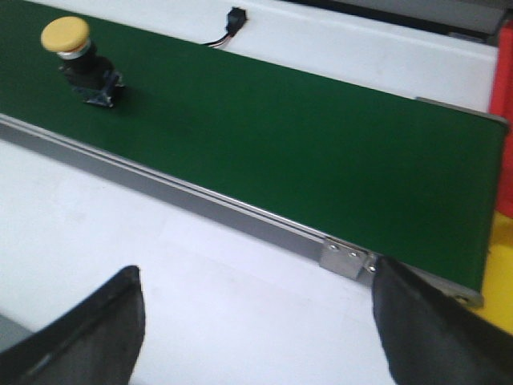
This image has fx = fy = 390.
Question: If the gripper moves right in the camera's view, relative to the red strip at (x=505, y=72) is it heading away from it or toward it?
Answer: Toward it.

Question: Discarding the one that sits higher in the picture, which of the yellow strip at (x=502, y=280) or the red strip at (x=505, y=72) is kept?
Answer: The yellow strip.

